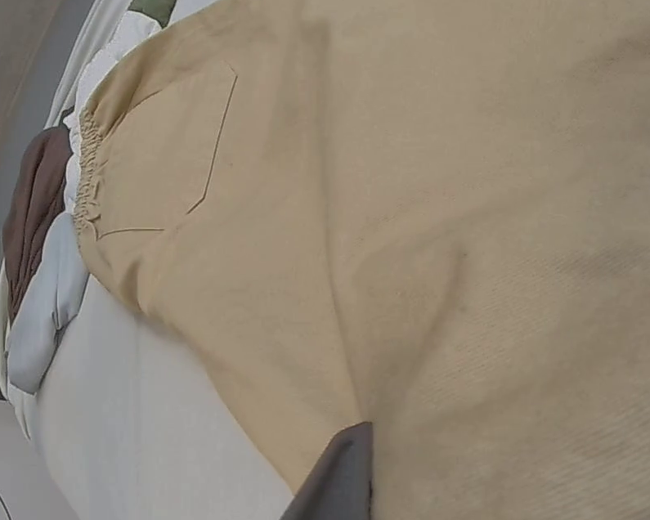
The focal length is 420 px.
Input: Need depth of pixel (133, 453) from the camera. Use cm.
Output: 30.0
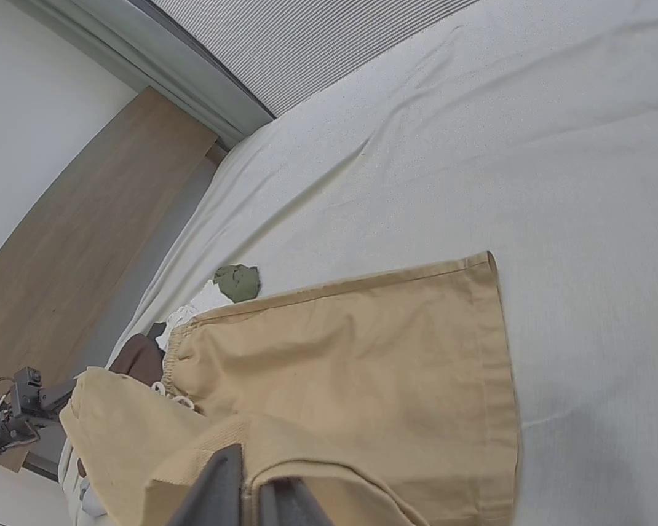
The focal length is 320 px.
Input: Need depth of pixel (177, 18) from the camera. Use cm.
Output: 100.1
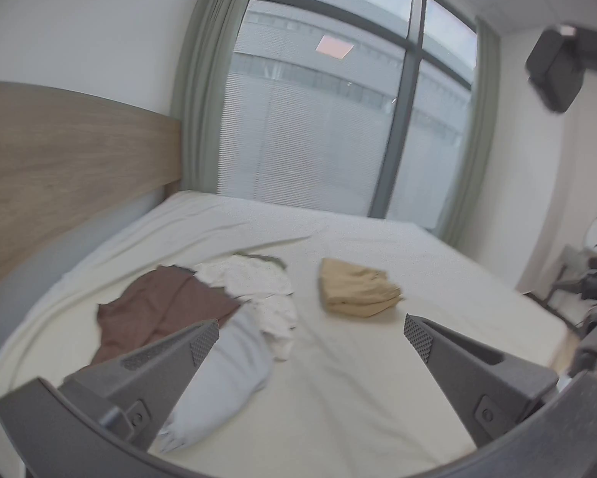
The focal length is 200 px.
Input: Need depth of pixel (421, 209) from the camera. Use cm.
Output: 169.2
